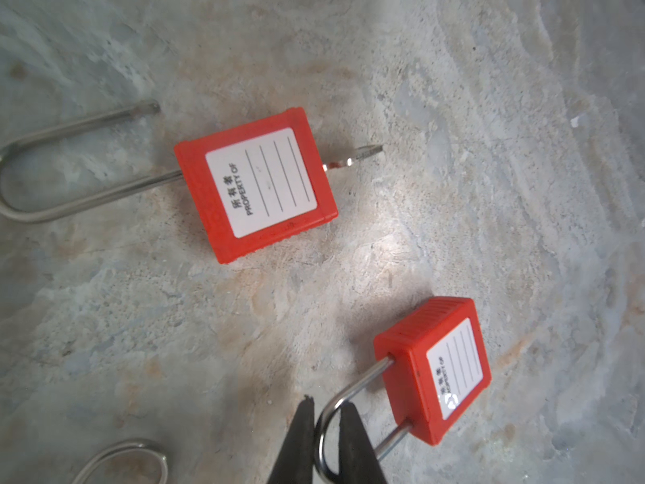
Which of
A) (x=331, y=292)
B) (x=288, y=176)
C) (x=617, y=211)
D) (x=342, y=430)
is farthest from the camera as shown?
(x=617, y=211)

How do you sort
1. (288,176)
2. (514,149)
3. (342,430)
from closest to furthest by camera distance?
(342,430)
(288,176)
(514,149)

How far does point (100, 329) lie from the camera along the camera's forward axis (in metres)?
0.10

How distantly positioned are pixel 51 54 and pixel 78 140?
0.090 feet

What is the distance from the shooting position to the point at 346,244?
0.402 ft

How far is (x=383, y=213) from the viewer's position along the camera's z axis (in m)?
0.13

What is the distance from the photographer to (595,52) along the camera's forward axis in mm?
165

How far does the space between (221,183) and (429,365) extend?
0.10 meters

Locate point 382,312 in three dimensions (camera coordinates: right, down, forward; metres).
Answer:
(0.028, 0.032, 0.127)

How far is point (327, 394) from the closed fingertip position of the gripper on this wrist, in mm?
30

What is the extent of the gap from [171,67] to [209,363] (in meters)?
0.11

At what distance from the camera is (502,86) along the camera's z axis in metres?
0.15

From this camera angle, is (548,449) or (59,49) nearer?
(59,49)

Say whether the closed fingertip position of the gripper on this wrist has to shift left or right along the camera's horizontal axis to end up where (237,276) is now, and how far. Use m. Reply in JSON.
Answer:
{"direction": "left", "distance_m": 0.034}

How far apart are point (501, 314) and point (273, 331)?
0.12 m

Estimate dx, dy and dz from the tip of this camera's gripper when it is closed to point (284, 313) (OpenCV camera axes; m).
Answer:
(-0.015, -0.027, 0.024)

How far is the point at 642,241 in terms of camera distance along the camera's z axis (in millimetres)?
177

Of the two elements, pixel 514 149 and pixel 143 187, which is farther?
pixel 514 149

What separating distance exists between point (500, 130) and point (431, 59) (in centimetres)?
5.1

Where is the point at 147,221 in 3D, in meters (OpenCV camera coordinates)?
(-0.066, -0.007, 0.102)

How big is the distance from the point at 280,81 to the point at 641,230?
0.24 meters

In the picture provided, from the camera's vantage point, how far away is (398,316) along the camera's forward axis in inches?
5.08

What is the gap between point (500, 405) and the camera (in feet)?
0.48

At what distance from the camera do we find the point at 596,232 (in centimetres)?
16.6

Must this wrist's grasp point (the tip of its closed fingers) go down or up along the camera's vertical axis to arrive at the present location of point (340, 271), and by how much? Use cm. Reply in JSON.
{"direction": "up", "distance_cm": 4.3}

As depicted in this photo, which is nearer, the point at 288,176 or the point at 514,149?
the point at 288,176

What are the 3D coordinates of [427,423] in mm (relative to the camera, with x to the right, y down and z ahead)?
(39, 64, 98)
